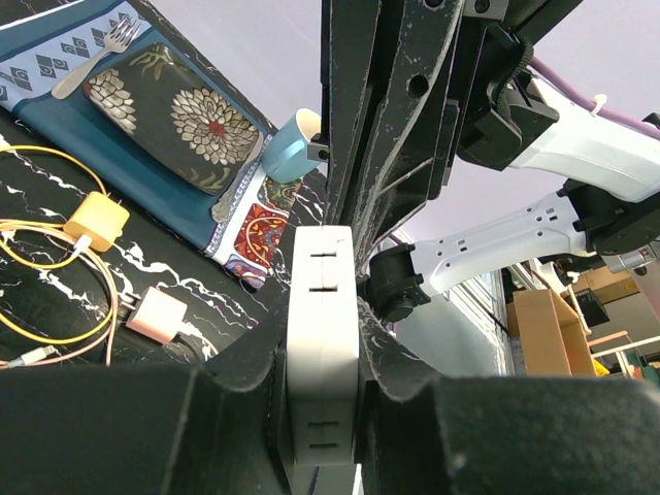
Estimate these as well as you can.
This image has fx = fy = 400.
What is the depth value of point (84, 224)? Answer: ~37.1 centimeters
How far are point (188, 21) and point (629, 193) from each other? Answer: ~69.8 centimeters
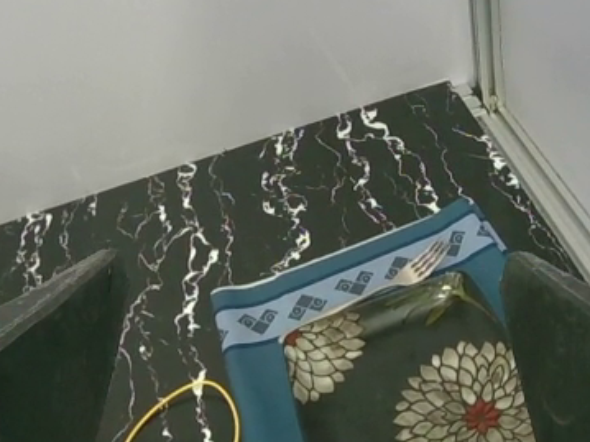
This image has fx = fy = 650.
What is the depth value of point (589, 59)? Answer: ~58.0 centimeters
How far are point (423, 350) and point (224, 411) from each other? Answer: ~19.3 centimeters
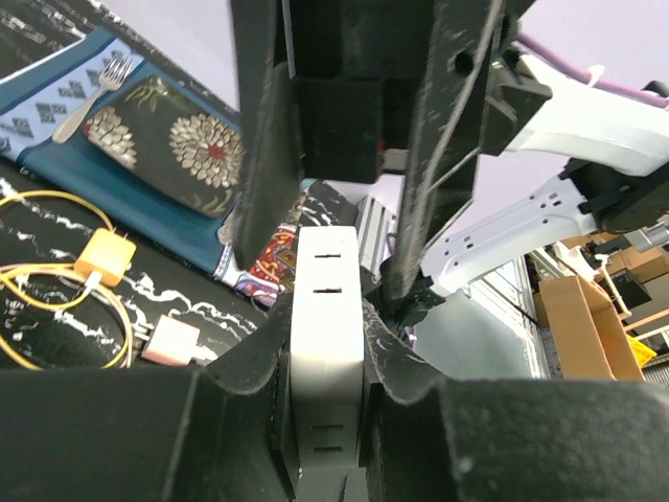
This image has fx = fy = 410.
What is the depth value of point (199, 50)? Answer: ~71.0 centimeters
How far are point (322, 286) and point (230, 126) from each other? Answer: ~61.0 centimeters
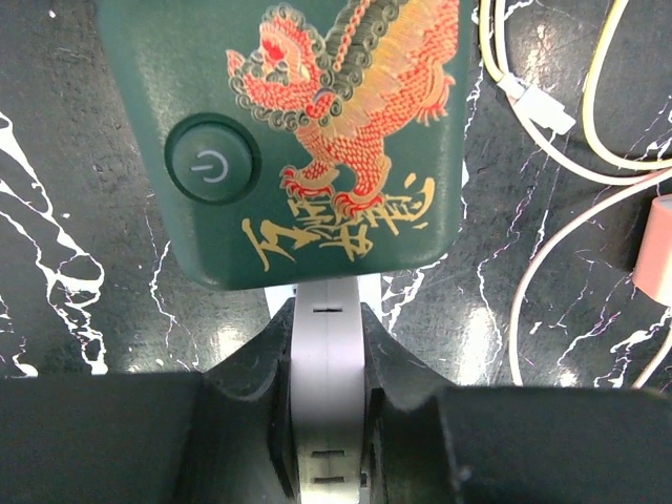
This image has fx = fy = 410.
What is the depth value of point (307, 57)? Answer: ~6.1 centimeters
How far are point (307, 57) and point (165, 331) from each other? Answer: ~16.8 centimeters
